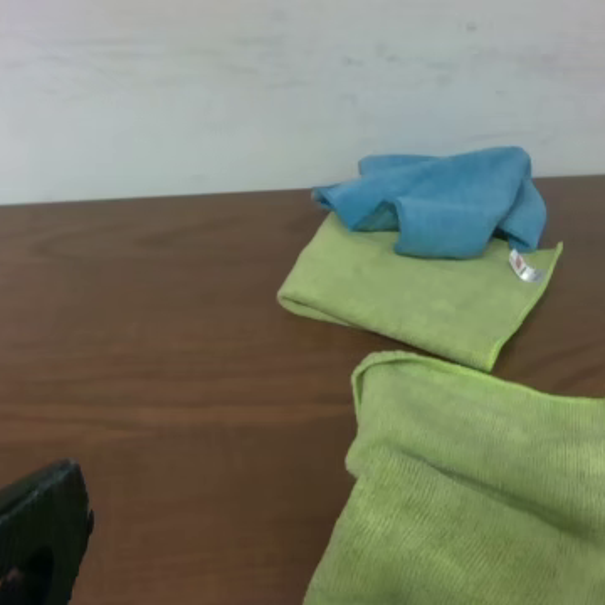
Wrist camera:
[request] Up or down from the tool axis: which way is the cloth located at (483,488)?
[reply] down
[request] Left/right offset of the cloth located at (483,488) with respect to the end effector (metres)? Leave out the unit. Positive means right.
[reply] 0.066
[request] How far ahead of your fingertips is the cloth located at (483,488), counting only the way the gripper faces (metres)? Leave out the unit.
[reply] 0.129
